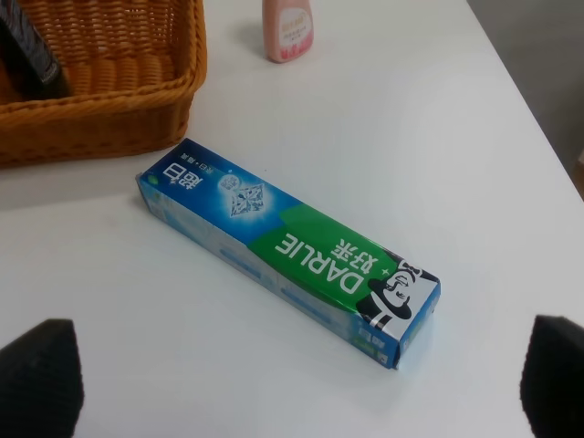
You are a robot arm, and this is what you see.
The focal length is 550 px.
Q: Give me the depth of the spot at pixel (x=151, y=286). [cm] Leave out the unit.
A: 42.3
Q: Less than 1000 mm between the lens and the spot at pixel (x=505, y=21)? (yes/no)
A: yes
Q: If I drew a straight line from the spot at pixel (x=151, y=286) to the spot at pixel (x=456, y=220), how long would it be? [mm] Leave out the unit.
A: 246
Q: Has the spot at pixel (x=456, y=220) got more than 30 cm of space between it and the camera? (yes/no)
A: yes
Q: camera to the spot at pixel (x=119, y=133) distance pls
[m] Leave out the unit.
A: 0.463
